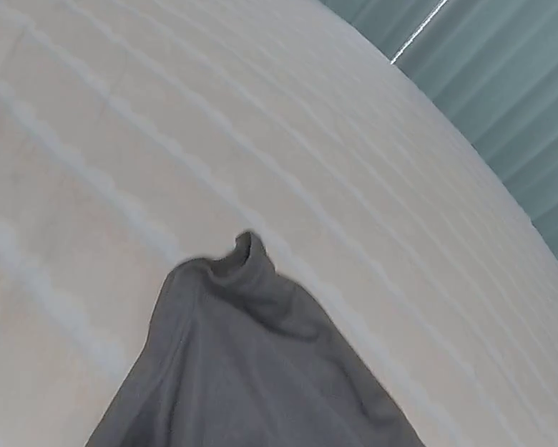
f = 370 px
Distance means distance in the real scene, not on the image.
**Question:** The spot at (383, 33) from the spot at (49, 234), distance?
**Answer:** I get 142.8 centimeters.

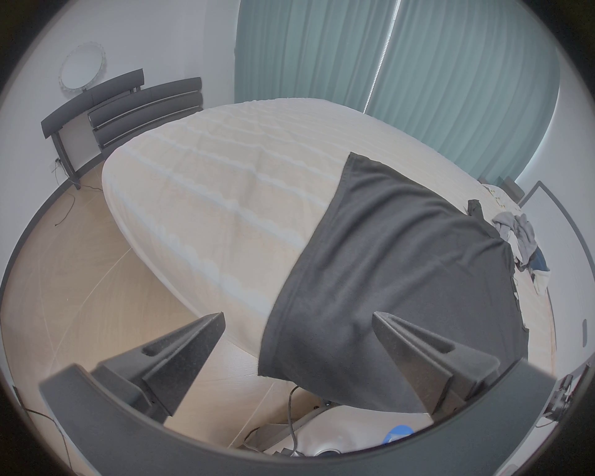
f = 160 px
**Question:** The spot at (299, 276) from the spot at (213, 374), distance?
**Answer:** I get 49.9 centimeters.

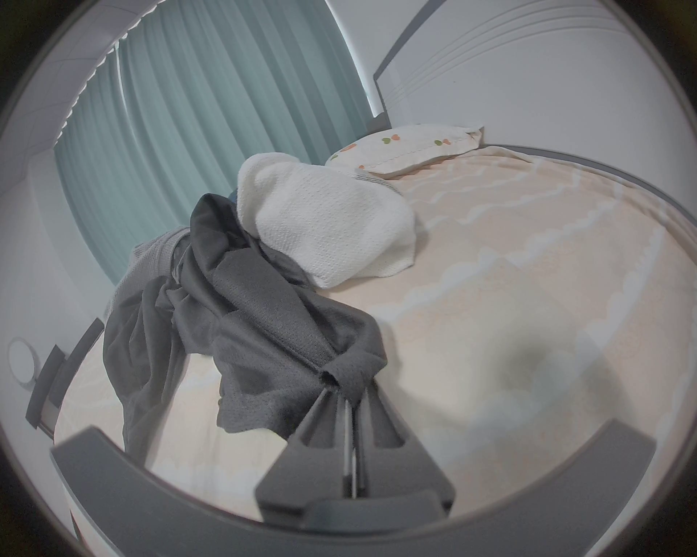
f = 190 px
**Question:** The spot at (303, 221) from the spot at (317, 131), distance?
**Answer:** I get 134.7 centimeters.

